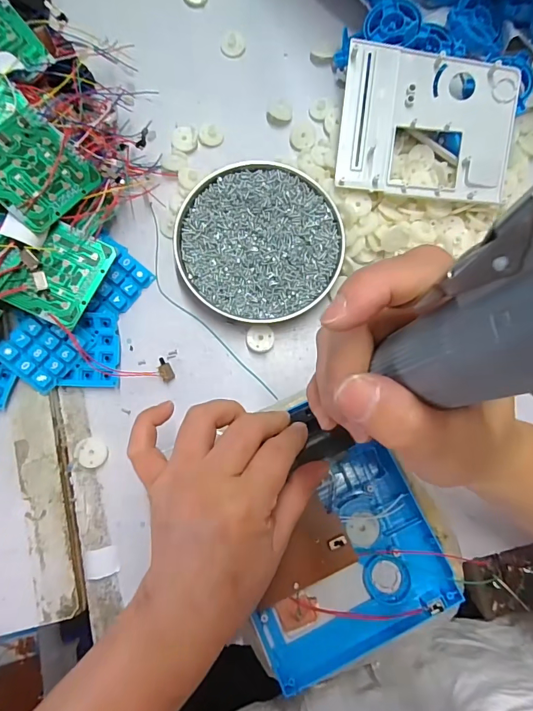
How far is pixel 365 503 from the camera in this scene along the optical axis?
11.55 inches

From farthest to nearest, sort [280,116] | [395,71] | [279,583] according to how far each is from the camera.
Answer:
[280,116], [395,71], [279,583]

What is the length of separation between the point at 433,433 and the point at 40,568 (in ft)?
1.002

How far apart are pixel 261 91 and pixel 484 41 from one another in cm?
20.1

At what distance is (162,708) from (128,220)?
34.3cm

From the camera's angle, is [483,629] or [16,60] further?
[483,629]

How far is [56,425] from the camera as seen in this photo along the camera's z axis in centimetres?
32.3

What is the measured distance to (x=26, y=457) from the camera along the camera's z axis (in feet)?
1.035

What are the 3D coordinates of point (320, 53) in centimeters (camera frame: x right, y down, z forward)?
(5.2, -28.7, 39.0)

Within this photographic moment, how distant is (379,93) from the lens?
1.126 feet

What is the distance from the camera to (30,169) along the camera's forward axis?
299 mm

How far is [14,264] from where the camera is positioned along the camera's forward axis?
0.980 feet

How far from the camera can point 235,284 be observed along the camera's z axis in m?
0.343

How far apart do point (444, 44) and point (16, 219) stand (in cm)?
38.4

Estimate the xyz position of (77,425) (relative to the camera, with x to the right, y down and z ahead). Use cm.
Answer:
(-15.4, 5.7, 33.3)

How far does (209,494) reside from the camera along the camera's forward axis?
212 millimetres

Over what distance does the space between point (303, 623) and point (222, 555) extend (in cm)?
11.9

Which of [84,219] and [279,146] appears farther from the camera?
[279,146]

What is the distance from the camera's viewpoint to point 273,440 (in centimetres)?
23.7

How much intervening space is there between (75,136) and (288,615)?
1.265 feet

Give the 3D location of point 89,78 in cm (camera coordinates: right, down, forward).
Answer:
(-15.0, -23.5, 34.7)

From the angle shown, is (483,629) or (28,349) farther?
(483,629)

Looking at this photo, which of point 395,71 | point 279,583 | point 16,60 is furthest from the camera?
point 395,71
